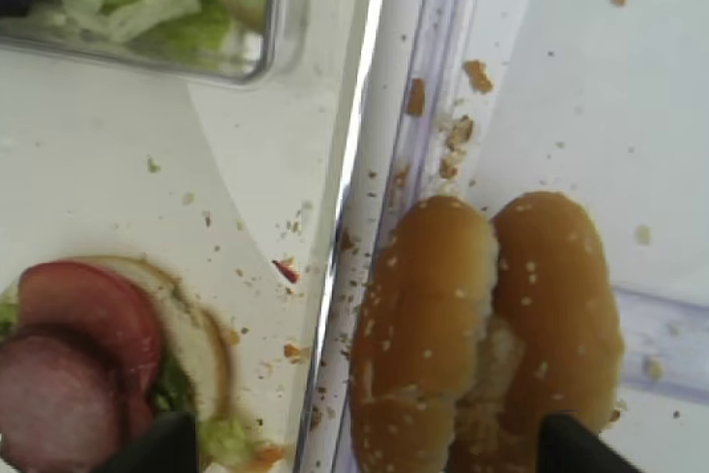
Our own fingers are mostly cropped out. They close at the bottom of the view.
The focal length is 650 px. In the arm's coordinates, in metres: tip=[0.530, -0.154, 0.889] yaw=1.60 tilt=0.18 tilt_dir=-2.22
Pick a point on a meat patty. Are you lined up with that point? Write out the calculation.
Meat patty: pixel (53, 400)
Where the gripper would land: (386, 394)
Gap right in the picture ≈ -0.115 m
Gap up in the picture ≈ -0.031 m
Picture right, in the arm's axes = (cos(yaw), sin(yaw)) = (cos(1.60), sin(1.60)) = (-0.029, 1.000)
Picture up, in the arm's axes = (-sin(yaw), cos(yaw)) = (-1.000, -0.029)
Move = gap right × picture right + gap up × picture up = -0.115 × (-0.029, 1.000) + (-0.031) × (-1.000, -0.029) = (0.034, -0.114) m
Goal = tip + move = (0.530, -0.154) + (0.034, -0.114) = (0.564, -0.268) m
Distance to move = √(0.034² + (-0.114)²) = 0.119 m
Lined up (within 0.02 m)? 0.119 ≥ 0.02, so no
